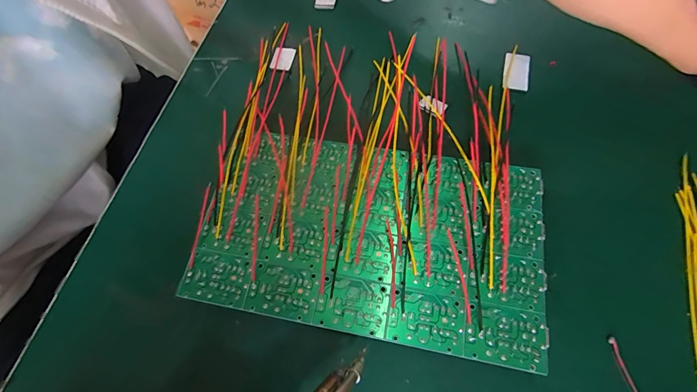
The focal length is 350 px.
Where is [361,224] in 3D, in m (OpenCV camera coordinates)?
(0.007, 0.015, 0.188)

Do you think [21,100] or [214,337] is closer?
[214,337]

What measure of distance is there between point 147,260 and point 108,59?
140 mm

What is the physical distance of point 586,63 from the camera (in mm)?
244

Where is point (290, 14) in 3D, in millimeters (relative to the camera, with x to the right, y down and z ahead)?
(-47, -144, 282)

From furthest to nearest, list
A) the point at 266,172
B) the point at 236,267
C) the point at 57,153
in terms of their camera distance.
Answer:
1. the point at 57,153
2. the point at 266,172
3. the point at 236,267

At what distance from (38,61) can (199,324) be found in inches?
7.21

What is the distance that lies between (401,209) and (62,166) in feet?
0.771

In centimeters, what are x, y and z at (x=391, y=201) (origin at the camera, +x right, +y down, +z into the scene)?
(2.3, 0.3, 19.2)

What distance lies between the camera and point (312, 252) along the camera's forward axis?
0.597ft

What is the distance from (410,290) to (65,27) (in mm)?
242

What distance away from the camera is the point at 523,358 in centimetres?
15.7

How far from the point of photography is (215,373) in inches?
6.87

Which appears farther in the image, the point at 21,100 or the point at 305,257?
the point at 21,100

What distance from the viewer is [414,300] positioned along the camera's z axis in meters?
0.170

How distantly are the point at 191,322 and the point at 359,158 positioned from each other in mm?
129

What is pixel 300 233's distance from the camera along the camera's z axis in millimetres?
186

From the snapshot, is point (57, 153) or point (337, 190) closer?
point (337, 190)

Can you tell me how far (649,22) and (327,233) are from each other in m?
0.173

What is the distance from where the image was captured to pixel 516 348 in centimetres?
15.9

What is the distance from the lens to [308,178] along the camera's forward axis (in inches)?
7.85

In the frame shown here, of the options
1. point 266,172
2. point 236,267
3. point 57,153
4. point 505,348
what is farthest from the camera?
point 57,153

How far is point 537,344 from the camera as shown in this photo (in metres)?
0.159
